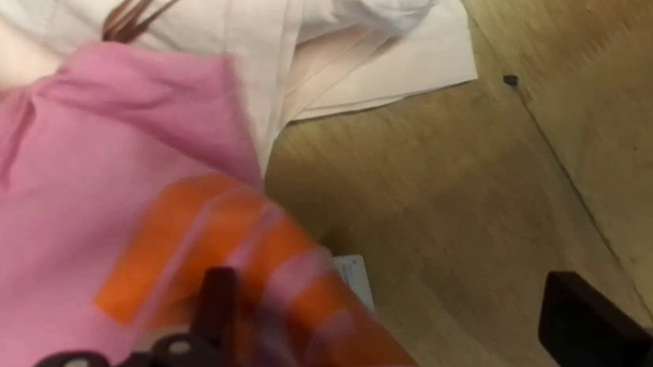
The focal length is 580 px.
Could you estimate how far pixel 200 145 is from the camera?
185 mm

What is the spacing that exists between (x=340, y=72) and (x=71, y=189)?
0.11m

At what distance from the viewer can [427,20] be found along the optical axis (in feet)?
0.76

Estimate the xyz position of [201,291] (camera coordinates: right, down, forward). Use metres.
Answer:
(-0.031, 0.027, 0.139)

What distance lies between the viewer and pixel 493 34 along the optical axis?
24.6cm

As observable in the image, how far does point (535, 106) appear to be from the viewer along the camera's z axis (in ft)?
0.83

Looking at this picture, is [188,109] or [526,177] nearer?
[188,109]

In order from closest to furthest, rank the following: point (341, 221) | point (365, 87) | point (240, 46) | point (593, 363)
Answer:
point (593, 363) → point (240, 46) → point (365, 87) → point (341, 221)

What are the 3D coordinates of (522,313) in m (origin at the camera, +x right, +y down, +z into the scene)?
(0.086, 0.058, 0.262)

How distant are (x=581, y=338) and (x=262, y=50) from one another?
0.393ft

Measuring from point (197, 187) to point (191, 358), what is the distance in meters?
0.07

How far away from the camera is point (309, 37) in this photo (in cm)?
20.1

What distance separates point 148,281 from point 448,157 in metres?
0.15

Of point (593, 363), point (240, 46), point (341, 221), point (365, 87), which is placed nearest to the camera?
point (593, 363)

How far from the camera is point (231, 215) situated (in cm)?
15.8

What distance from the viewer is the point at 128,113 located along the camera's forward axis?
0.579 ft

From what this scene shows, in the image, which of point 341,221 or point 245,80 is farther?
point 341,221

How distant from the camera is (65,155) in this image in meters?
0.16

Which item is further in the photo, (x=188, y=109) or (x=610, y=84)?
(x=610, y=84)

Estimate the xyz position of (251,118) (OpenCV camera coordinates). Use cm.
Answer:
(-2.6, -2.2, 19.9)

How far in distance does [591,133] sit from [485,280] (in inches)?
3.00

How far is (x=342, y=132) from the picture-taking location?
9.61 inches

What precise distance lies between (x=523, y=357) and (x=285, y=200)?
12.9 centimetres
